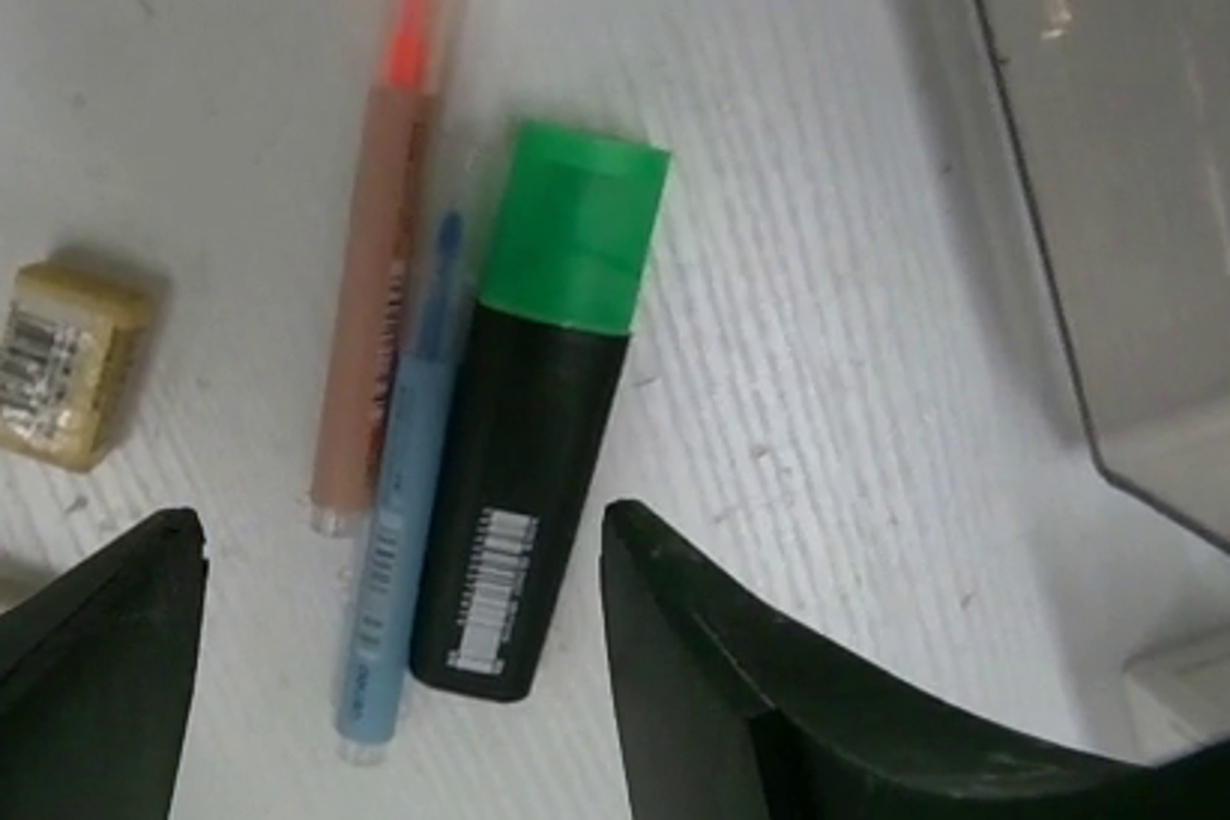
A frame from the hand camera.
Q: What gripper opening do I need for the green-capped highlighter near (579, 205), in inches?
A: 1.0
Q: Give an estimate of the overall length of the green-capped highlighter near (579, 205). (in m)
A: 0.103
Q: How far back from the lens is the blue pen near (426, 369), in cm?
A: 20.9
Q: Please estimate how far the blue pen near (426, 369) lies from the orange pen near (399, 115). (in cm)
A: 4.4
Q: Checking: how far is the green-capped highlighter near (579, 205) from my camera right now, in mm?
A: 195
